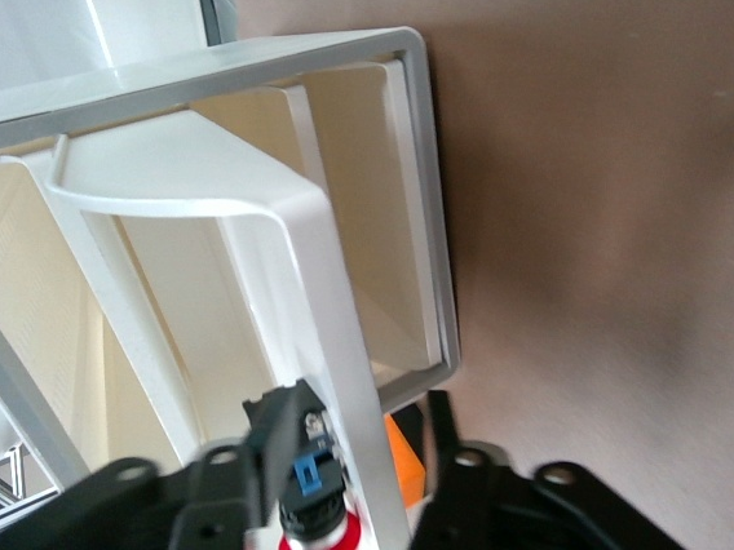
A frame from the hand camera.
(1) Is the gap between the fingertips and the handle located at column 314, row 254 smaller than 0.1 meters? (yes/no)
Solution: yes
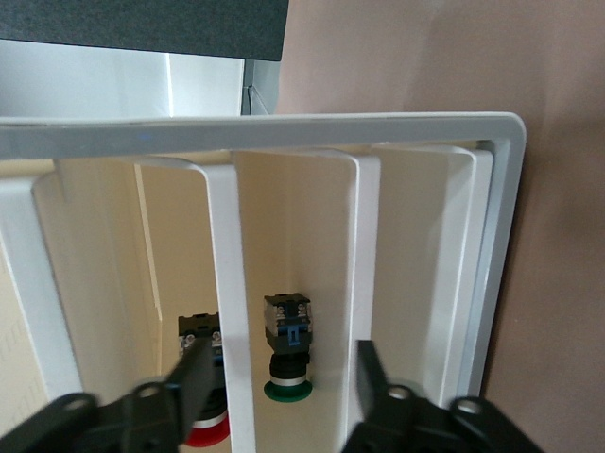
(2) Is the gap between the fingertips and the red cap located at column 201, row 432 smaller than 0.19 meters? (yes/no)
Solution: yes
